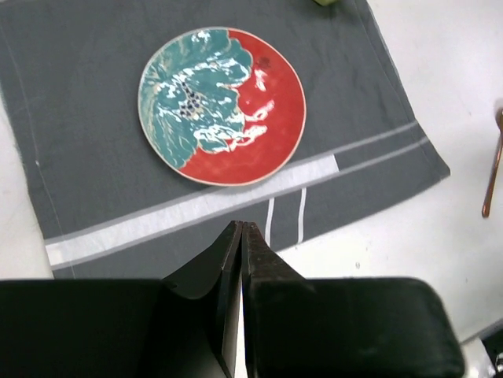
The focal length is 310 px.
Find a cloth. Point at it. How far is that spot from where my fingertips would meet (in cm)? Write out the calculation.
Where the fingertips would meet: at (241, 227), depth ≈ 14.9 cm
Cloth: at (119, 216), depth ≈ 36.8 cm
Ahead = object depth - fingertip depth = 36.8 - 14.9 = 21.9 cm
Right of the fingertips ≈ -15.5 cm
Down from the fingertips ≈ 1.1 cm
Total distance = sqrt(ahead^2 + right^2 + down^2) = sqrt(21.9^2 + (-15.5)^2 + 1.1^2) = 26.9 cm
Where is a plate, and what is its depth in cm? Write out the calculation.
Pixel: (222, 101)
Edge pixels: (138, 106), (305, 106)
Apparent size = 305 - 138 = 167 px
Actual size ≈ 21.4 cm
Depth = focal length * actual size / apparent size = 310 * 21.4 / 167 = 39.7 cm
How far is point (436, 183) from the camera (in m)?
0.46
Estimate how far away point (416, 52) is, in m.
0.50
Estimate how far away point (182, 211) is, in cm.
38.4
